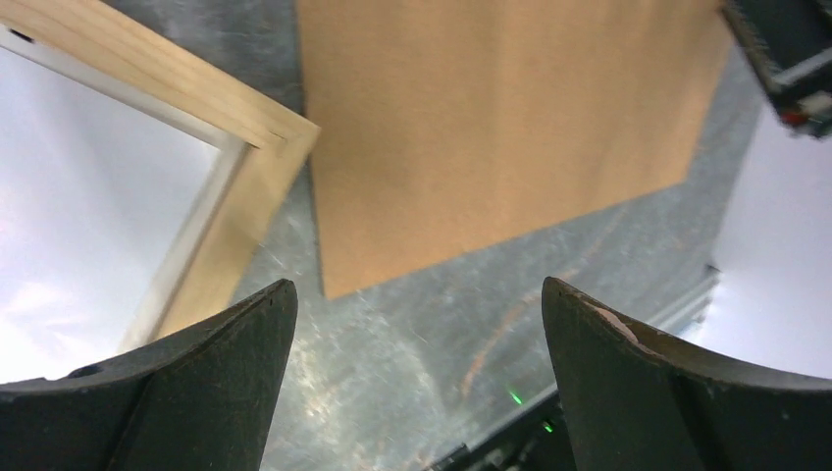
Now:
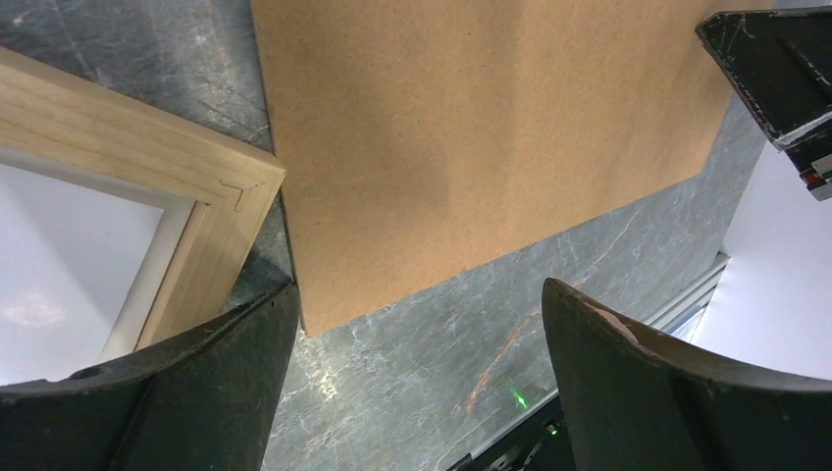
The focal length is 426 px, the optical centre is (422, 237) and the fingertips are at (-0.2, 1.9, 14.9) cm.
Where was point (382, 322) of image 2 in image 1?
[385, 285]
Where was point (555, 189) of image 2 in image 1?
[544, 184]
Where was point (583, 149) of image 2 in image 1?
[568, 149]
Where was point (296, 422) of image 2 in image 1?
[301, 374]
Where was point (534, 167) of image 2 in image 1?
[524, 162]
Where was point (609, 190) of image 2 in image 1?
[596, 189]
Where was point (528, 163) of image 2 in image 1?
[518, 158]
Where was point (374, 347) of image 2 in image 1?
[376, 309]
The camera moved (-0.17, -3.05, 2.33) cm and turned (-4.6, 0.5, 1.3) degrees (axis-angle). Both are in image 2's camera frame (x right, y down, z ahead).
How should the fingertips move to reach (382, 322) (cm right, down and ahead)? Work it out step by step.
Same point in image 1: (385, 285)
Lens distortion: small
With the camera's turn undone = (385, 285) rotated by (4.6, -0.5, -1.3) degrees = (382, 251)
Disparity in y = 251 - 322 = -71 px
Pixels from centre = 251 - 237 = 14 px
Depth = (focal length * move down - pixels from centre * move ahead) / disparity = (426 * (-3.05) - 14 * 2.33) / (-71) = (-1299.3 - 32.62) / (-71) = -1331.92 / (-71) = 18.8 cm
Right of the camera = (x - centre x) * depth / focal length = (382 - 422) * 18.8 / 426 = -1.8 cm
Down from the camera = (y - centre y) * depth / focal length = (322 - 237) * 18.8 / 426 = 3.8 cm
From the fingertips = (right, down, depth) - fingertips = (-1.8, 3.8, 18.8) - (-0.2, 1.9, 14.9) = (-1.6, 1.9, 3.9) cm
Between the fingers? no
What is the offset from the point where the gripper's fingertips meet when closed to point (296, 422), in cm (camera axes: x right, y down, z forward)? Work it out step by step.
Same point in image 1: (301, 374)
Lens distortion: small
With the camera's turn undone = (301, 374) rotated by (4.6, -0.5, -1.3) degrees = (302, 340)
Disparity in y = 340 - 422 = -82 px
Pixels from centre = 340 - 237 = 103 px
Depth = (focal length * move down - pixels from centre * move ahead) / disparity = (426 * (-3.05) - 103 * 2.33) / (-82) = (-1299.3 - 239.99) / (-82) = -1539.29 / (-82) = 18.8 cm
Right of the camera = (x - centre x) * depth / focal length = (296 - 422) * 18.8 / 426 = -5.6 cm
Down from the camera = (y - centre y) * depth / focal length = (422 - 237) * 18.8 / 426 = 8.2 cm
From the fingertips = (right, down, depth) - fingertips = (-5.6, 8.2, 18.8) - (-0.2, 1.9, 14.9) = (-5.4, 6.3, 3.9) cm
Between the fingers? no
